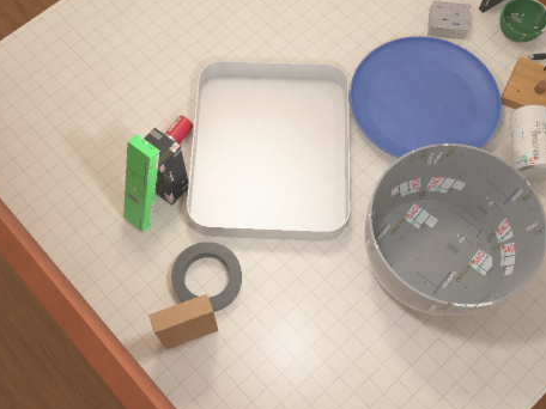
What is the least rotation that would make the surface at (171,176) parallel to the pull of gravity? 0 degrees.
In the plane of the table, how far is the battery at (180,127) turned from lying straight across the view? 56 degrees.
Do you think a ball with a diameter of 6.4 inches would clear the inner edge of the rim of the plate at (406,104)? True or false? True.
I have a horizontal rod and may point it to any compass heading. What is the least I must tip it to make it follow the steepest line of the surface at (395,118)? 0 degrees.
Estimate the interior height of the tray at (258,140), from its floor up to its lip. 1.7 inches.
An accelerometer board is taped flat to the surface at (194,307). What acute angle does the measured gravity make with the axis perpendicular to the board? 0 degrees.
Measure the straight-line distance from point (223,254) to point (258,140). 9.2 inches.
